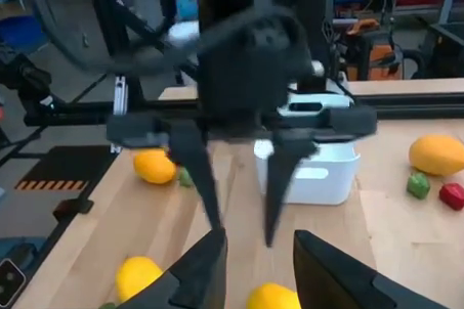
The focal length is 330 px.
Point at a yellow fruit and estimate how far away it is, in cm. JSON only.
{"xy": [439, 158], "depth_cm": 46.8}
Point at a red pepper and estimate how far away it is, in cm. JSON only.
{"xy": [453, 195], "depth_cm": 43.4}
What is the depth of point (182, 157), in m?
0.229
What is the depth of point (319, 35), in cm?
54.9
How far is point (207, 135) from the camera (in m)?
0.241
